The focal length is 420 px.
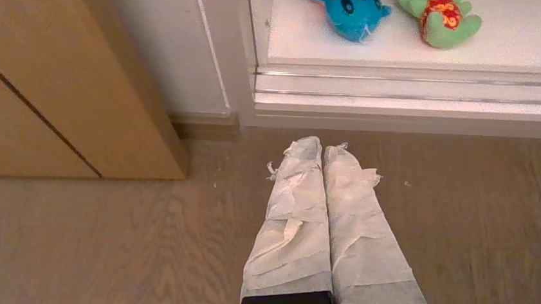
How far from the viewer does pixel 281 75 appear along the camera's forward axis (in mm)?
828

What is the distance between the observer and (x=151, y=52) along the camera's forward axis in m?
0.649

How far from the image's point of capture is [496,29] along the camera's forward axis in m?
0.844

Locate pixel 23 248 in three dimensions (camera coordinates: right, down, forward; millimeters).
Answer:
(-451, 176, 761)

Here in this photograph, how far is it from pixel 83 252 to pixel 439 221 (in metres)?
0.646

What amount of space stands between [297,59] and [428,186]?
35.0 centimetres

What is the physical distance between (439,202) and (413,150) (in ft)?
0.376

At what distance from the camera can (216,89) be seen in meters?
0.734

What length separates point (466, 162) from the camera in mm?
803

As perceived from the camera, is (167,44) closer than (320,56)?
Yes

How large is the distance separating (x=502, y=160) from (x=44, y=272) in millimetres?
876

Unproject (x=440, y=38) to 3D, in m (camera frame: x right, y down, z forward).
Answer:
(0.321, -0.215, 0.795)

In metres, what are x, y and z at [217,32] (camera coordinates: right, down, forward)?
(-0.077, -0.174, 0.620)

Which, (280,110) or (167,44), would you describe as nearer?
(167,44)

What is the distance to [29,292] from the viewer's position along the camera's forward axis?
72.4 cm

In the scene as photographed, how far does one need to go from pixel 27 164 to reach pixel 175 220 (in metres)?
0.277

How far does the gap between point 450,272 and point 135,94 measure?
0.582m

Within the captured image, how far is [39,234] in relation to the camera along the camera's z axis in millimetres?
771

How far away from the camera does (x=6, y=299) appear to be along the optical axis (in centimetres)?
72.1

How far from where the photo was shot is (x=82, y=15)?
0.425m
